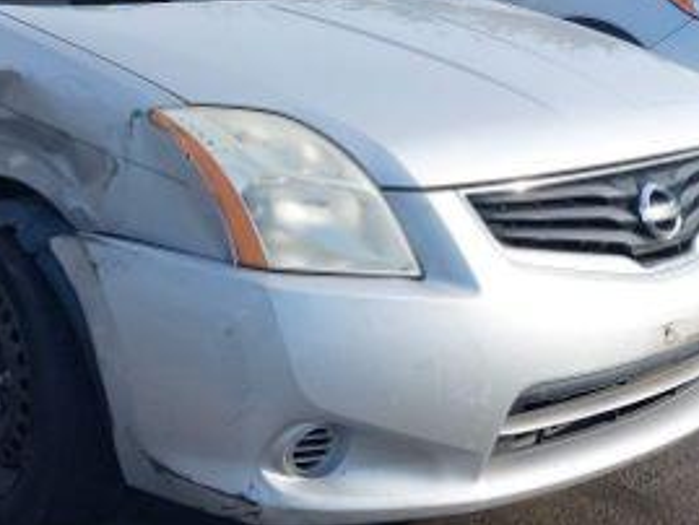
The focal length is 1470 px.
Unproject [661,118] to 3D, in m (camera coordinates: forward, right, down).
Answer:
(3.39, 0.70, -0.33)

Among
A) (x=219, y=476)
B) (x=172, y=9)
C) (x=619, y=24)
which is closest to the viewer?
(x=219, y=476)

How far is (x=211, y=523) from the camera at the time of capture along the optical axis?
11.6ft

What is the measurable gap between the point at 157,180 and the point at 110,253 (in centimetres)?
18

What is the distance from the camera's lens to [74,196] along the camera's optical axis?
9.84 ft

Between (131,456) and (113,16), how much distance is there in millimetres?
1060

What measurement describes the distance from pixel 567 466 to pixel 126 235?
1.01 metres

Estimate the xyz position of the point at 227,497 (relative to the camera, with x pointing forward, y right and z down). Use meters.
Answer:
(2.83, -0.23, 0.45)

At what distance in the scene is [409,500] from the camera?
288 centimetres

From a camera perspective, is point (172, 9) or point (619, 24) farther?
point (619, 24)

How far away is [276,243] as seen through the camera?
9.13 ft

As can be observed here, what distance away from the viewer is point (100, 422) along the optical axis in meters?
3.04

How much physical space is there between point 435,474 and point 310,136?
2.30ft

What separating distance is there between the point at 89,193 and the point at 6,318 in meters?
0.40

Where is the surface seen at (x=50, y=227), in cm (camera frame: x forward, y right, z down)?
(306, -63, -7)

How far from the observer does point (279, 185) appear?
283cm

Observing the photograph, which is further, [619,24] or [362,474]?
[619,24]

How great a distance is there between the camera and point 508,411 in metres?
2.90

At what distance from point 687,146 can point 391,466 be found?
1.06m

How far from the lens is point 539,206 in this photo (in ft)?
9.89

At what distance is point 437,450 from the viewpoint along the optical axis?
2876mm

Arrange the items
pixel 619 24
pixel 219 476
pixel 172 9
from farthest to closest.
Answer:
pixel 619 24 > pixel 172 9 > pixel 219 476

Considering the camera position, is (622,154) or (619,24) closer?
(622,154)
